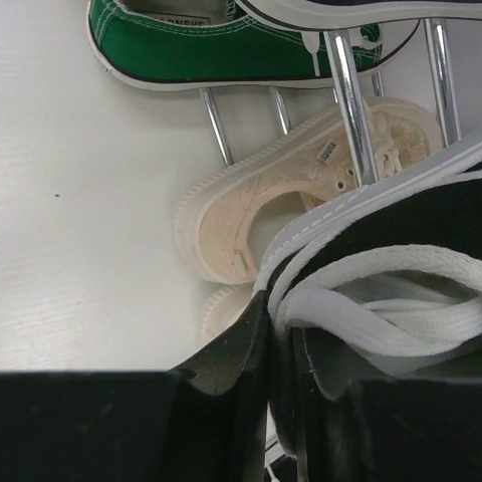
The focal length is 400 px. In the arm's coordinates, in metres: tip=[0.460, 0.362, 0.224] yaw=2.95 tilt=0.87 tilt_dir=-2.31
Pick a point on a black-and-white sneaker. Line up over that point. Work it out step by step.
Black-and-white sneaker: pixel (321, 15)
Going straight down, the gripper lands at: (281, 297)
Error right in the picture ≈ 0.005 m
Error up in the picture ≈ 0.096 m
Picture right, in the arm's axes = (cos(yaw), sin(yaw)) = (cos(2.95), sin(2.95)) = (-0.982, 0.190)
Picture up, in the arm's axes = (-sin(yaw), cos(yaw)) = (-0.190, -0.982)
Move = error right × picture right + error up × picture up = 0.005 × (-0.982, 0.190) + 0.096 × (-0.190, -0.982) = (-0.023, -0.093) m
Target = tip + move = (0.460, 0.362) + (-0.023, -0.093) = (0.437, 0.269) m
Length of the move = √((-0.023)² + (-0.093)²) = 0.096 m
Already lined up (within 0.02 m)? 0.096 ≥ 0.02, so no
